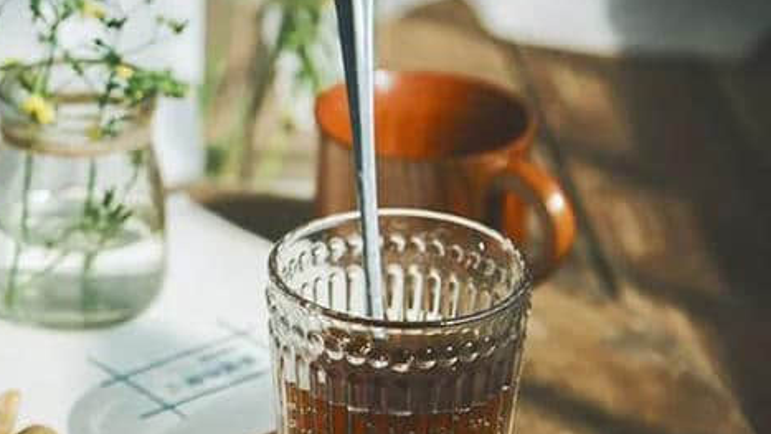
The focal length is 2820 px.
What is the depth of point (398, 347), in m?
0.896
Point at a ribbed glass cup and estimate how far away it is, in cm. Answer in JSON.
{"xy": [393, 410], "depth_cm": 90.3}
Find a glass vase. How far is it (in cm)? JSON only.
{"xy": [269, 22], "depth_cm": 124.9}
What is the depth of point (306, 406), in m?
0.919
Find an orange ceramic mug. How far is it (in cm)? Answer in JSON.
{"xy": [448, 159], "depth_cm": 106.5}
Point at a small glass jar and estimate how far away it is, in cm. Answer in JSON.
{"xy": [75, 208], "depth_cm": 106.2}
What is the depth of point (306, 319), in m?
0.911
